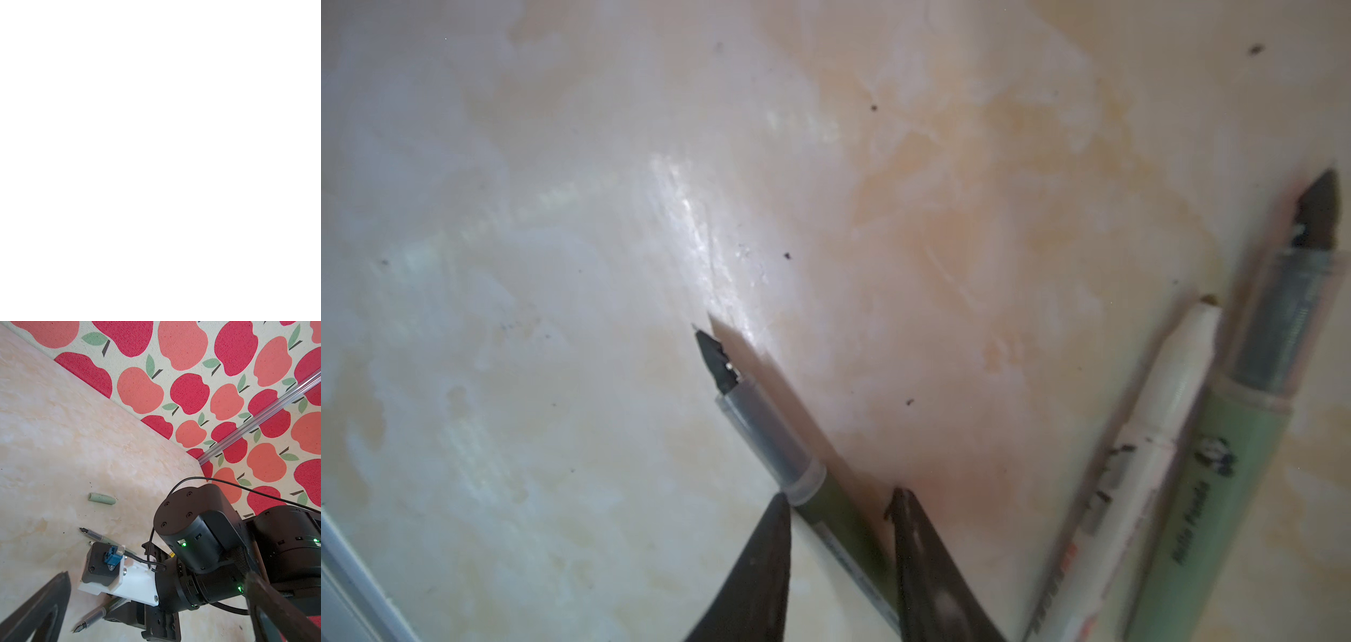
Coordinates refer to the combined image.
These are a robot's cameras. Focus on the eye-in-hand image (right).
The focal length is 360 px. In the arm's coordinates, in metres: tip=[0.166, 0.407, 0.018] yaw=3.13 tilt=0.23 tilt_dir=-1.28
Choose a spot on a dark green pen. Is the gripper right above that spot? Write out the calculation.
Dark green pen: at (766, 439)
Spot straight below the gripper: (836, 510)
Error right in the picture ≈ -0.016 m
Error up in the picture ≈ 0.022 m
Picture right, in the arm's axes = (cos(yaw), sin(yaw)) = (cos(3.13), sin(3.13)) = (-1.000, 0.012)
Picture up, in the arm's axes = (-sin(yaw), cos(yaw)) = (-0.012, -1.000)
Move = error right · picture right + error up · picture up = -0.016 · (-1.000, 0.012) + 0.022 · (-0.012, -1.000) = (0.016, -0.022) m
Target = tip + move = (0.166, 0.407) + (0.016, -0.022) = (0.182, 0.385) m
Distance to move = √(0.016² + (-0.022)²) = 0.027 m
Lined up (within 0.02 m)? 0.027 ≥ 0.02, so no
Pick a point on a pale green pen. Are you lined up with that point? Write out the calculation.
Pale green pen: at (1240, 444)
Spot straight below the gripper: (836, 510)
Error right in the picture ≈ 0.087 m
Error up in the picture ≈ 0.026 m
Picture right, in the arm's axes = (cos(yaw), sin(yaw)) = (cos(3.13), sin(3.13)) = (-1.000, 0.012)
Picture up, in the arm's axes = (-sin(yaw), cos(yaw)) = (-0.012, -1.000)
Move = error right · picture right + error up · picture up = 0.087 · (-1.000, 0.012) + 0.026 · (-0.012, -1.000) = (-0.087, -0.025) m
Target = tip + move = (0.166, 0.407) + (-0.087, -0.025) = (0.079, 0.382) m
Distance to move = √((-0.087)² + (-0.025)²) = 0.091 m
Lined up (within 0.02 m)? 0.091 ≥ 0.02, so no
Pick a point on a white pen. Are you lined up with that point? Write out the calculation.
White pen: at (1157, 423)
Spot straight below the gripper: (836, 510)
Error right in the picture ≈ 0.071 m
Error up in the picture ≈ 0.029 m
Picture right, in the arm's axes = (cos(yaw), sin(yaw)) = (cos(3.13), sin(3.13)) = (-1.000, 0.012)
Picture up, in the arm's axes = (-sin(yaw), cos(yaw)) = (-0.012, -1.000)
Move = error right · picture right + error up · picture up = 0.071 · (-1.000, 0.012) + 0.029 · (-0.012, -1.000) = (-0.071, -0.028) m
Target = tip + move = (0.166, 0.407) + (-0.071, -0.028) = (0.095, 0.379) m
Distance to move = √((-0.071)² + (-0.028)²) = 0.076 m
Lined up (within 0.02 m)? 0.076 ≥ 0.02, so no
